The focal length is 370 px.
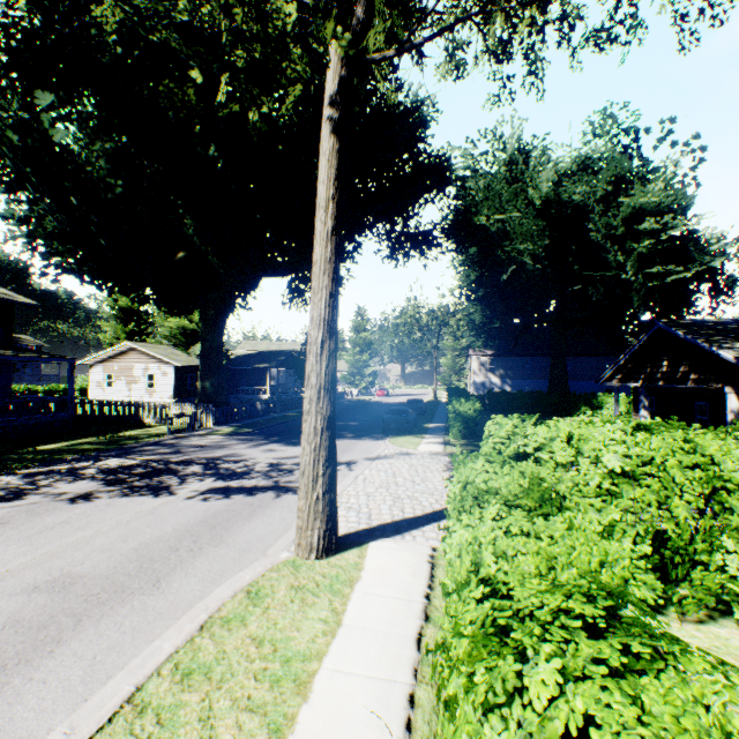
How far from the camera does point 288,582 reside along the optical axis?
6.49 metres

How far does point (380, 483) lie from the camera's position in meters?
12.6

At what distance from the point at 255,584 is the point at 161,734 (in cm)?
268

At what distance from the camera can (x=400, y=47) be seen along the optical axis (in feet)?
30.7

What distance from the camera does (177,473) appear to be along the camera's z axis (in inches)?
534

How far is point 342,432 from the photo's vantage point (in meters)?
24.1

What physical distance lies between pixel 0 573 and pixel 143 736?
5485mm

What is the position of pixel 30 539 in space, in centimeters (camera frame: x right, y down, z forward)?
(-747, 375, 814)

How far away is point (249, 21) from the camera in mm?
13406

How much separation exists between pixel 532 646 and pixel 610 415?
40239 millimetres

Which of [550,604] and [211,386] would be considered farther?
[211,386]

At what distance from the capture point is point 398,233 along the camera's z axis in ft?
106

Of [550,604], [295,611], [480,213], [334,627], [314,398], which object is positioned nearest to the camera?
[550,604]

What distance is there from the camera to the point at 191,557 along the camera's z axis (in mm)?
7488

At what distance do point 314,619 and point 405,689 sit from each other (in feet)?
5.68

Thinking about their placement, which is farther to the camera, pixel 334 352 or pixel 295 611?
pixel 334 352

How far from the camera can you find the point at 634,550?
247 inches

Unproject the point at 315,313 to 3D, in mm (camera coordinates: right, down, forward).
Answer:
(-1109, -1156, 7629)

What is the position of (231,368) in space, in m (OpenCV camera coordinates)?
(-17.14, -0.07, 45.91)

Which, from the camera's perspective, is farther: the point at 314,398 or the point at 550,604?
the point at 314,398

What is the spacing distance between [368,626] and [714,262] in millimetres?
40298

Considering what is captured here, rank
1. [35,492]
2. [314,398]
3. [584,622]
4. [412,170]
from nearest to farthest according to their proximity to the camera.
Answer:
[584,622]
[314,398]
[35,492]
[412,170]

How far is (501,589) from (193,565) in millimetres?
6429
